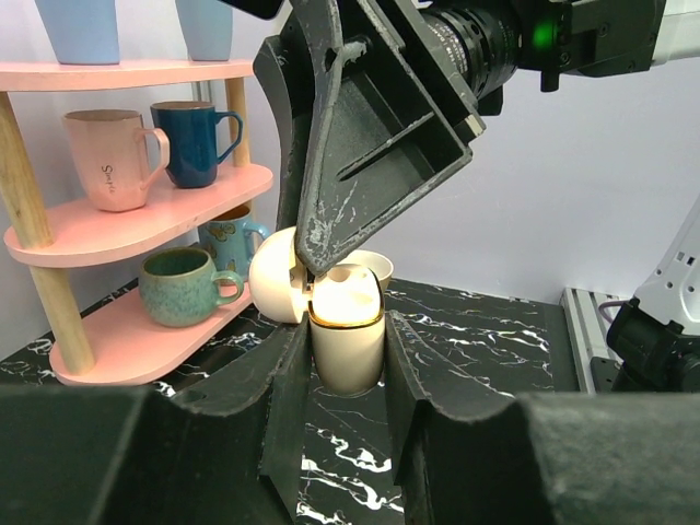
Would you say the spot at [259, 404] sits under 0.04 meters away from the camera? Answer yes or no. no
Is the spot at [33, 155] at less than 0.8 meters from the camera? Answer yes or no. yes
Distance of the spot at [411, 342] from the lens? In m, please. 0.11 meters
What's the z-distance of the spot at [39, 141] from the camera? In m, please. 0.56 meters
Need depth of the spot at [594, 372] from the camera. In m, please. 0.57 meters
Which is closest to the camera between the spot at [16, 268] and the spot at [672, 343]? the spot at [672, 343]
